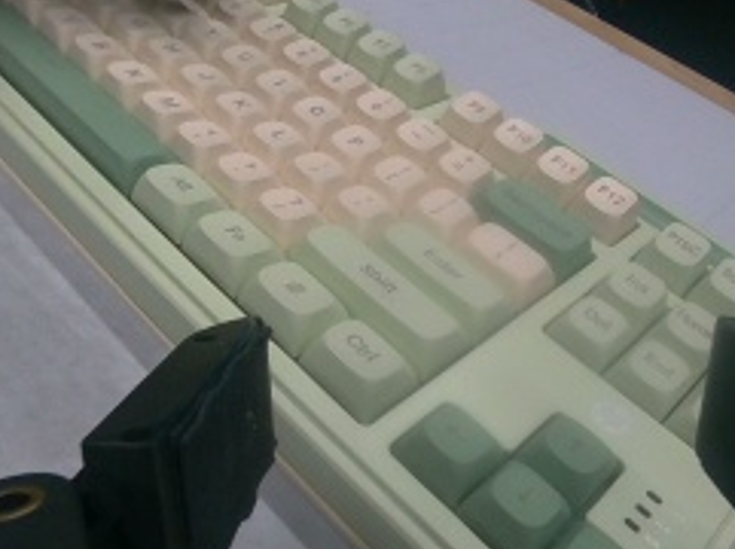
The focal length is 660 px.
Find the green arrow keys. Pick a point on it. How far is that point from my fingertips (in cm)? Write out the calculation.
Where the fingertips would meet: pixel (481, 363), depth ≈ 11.0 cm
Green arrow keys: pixel (523, 492), depth ≈ 13.2 cm
Ahead = object depth − fingertip depth = 13.2 − 11.0 = 2.2 cm
Right of the fingertips ≈ 1.0 cm
Down from the fingertips ≈ 2.7 cm
Straight-line distance = √(ahead² + right² + down²) = √(2.2² + 1.0² + 2.7²) = 3.6 cm
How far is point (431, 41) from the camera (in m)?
0.348
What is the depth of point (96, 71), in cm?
20.2
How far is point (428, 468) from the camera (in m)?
0.136
